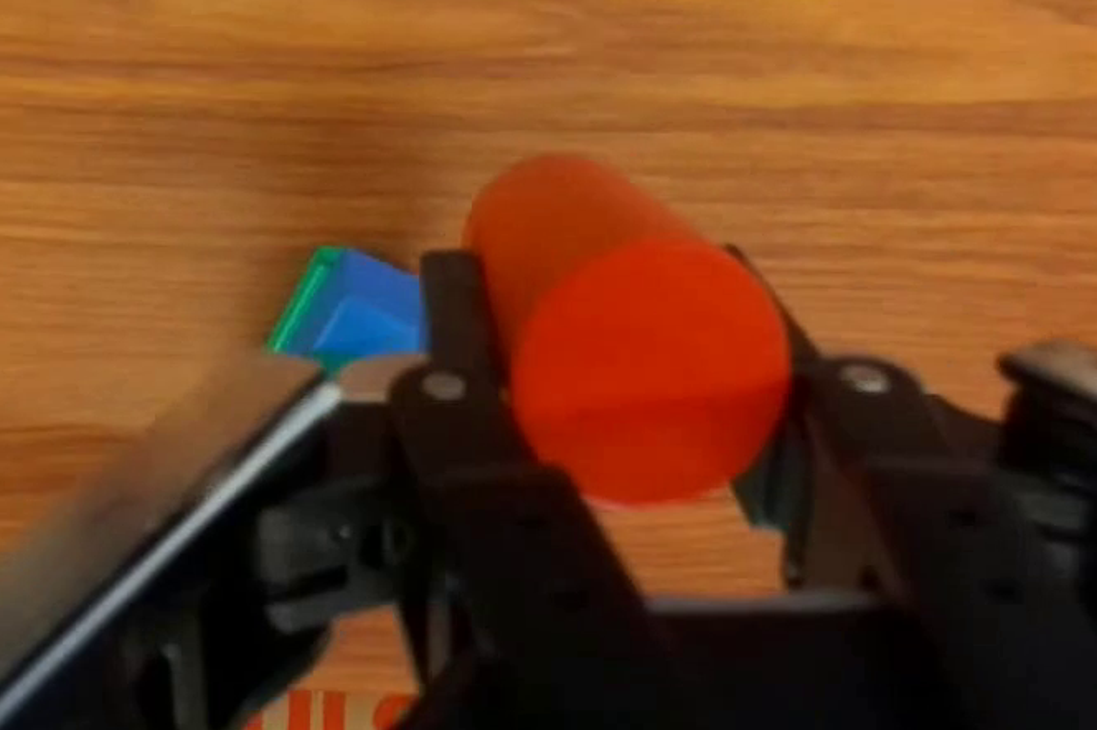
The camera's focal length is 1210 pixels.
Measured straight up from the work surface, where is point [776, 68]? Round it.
~0.00 metres
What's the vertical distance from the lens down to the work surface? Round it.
~0.29 metres
